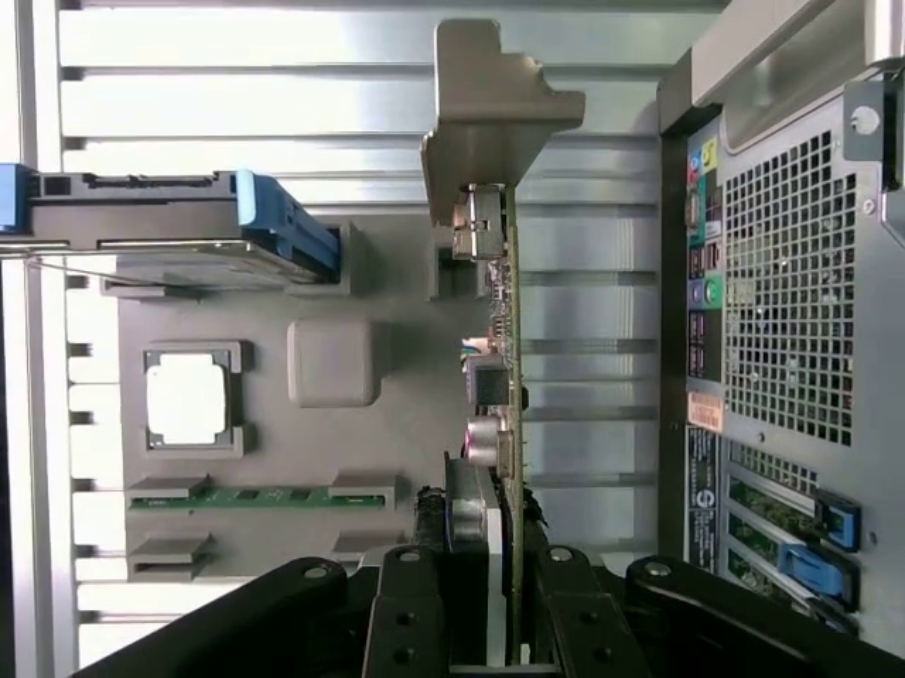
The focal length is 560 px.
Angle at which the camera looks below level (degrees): 89
